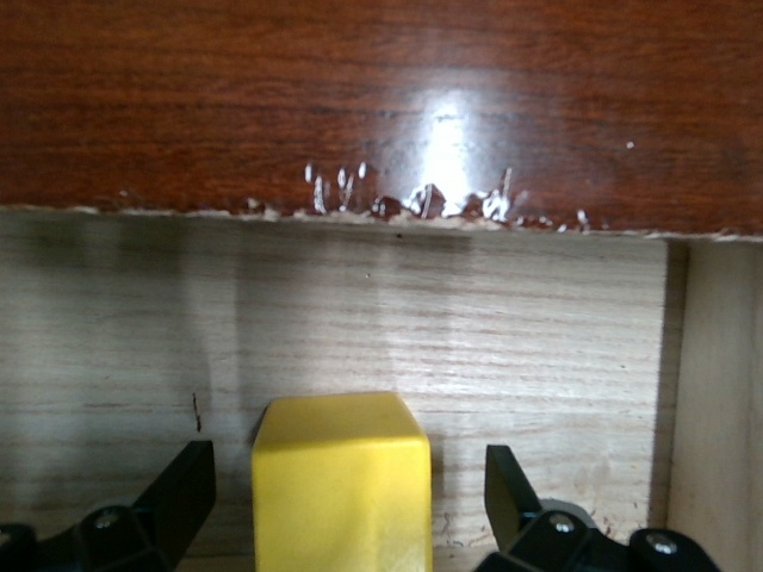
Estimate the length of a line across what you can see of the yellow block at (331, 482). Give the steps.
True size ≈ 4.8 cm
Edge pixels: (253, 482), (429, 482)
Size in pixels = 429 - 253 = 176 px
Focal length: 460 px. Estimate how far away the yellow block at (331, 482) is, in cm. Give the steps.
Depth = focal length * true size / size in pixels = 460 * 4.8 / 176 = 12.5 cm
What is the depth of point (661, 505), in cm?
19.5
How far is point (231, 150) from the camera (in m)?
0.083
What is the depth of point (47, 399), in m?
0.160
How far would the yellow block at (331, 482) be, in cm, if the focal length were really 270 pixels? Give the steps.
Depth = focal length * true size / size in pixels = 270 * 4.8 / 176 = 7.4 cm
